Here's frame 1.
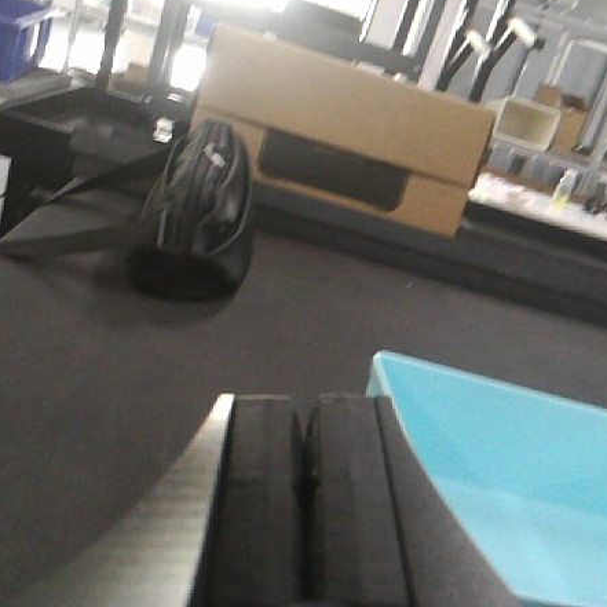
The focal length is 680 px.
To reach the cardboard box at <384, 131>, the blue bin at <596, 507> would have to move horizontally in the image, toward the left.
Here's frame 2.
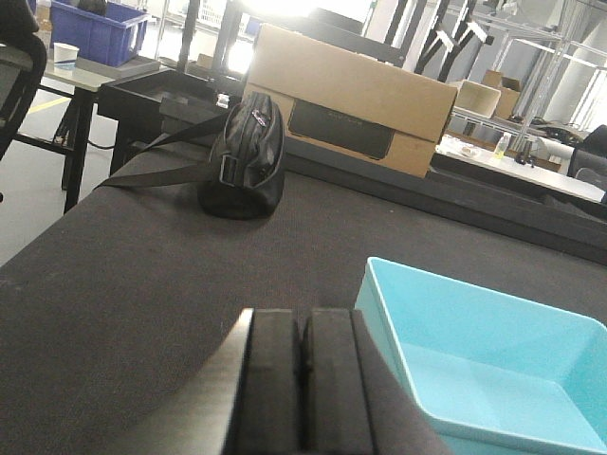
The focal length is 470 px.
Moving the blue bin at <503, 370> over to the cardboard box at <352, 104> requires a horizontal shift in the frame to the left.
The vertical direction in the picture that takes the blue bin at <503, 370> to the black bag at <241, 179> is up.
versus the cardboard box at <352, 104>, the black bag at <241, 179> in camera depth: closer
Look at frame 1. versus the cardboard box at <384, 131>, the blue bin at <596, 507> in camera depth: closer
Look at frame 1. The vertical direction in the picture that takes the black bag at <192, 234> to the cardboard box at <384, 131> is up.
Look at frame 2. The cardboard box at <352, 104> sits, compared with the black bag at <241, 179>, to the right in the photo.
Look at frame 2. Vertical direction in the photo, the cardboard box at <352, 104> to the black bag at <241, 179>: down.
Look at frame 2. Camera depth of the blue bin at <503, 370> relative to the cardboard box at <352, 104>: closer.
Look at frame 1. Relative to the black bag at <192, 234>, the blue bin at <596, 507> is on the right in the image.
